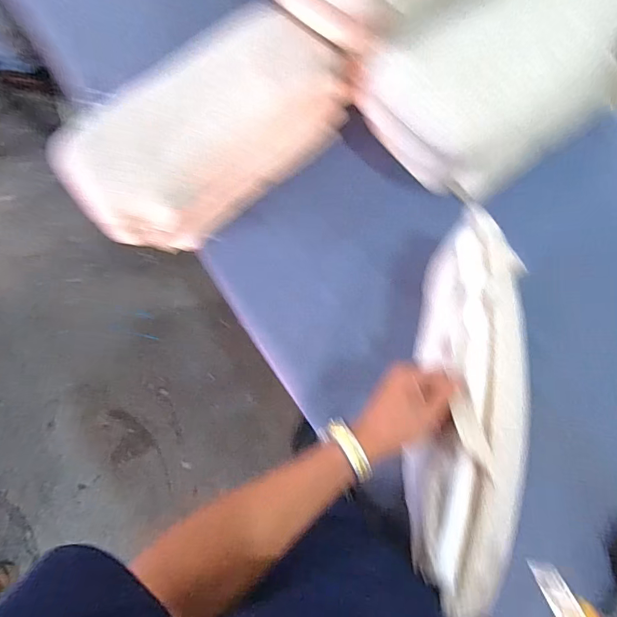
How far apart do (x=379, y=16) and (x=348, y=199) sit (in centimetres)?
26.0

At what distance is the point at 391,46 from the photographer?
1.824 feet

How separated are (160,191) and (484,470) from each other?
1.841ft

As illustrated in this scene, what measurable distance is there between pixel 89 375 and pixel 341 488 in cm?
135.5

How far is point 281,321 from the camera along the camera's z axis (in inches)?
26.41

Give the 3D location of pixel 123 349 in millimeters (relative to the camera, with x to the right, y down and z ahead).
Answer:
(-649, 142, 1505)

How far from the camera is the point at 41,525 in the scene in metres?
1.353

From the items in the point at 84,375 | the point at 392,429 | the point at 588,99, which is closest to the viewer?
the point at 392,429

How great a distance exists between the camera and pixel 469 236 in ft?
1.577

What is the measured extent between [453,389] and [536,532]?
0.344 meters

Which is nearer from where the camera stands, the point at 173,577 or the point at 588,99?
the point at 173,577

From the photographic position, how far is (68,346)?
152.9cm

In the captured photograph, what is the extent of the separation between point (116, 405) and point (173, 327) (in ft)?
1.020

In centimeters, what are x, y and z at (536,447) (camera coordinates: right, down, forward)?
(36.7, 22.2, 65.3)

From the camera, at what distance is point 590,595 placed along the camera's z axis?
0.535m

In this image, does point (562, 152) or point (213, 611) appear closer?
point (213, 611)

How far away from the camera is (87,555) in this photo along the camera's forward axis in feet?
0.915

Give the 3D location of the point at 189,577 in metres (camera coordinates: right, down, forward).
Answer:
(-0.086, 0.197, 0.316)

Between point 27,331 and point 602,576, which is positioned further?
point 27,331

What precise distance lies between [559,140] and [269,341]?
0.620 m

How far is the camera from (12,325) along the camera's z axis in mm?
1566

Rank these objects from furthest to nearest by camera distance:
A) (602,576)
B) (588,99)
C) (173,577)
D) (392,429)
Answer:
(588,99)
(602,576)
(392,429)
(173,577)

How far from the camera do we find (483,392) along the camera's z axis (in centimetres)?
42.5
